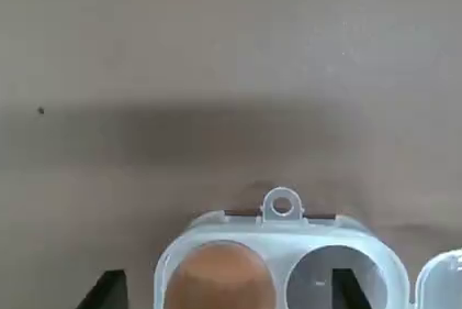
Give me the fingertip distance to the brown egg at pixel 223,288.
Answer: From the fingertips, the distance to the brown egg at pixel 223,288 comes to 5 mm.
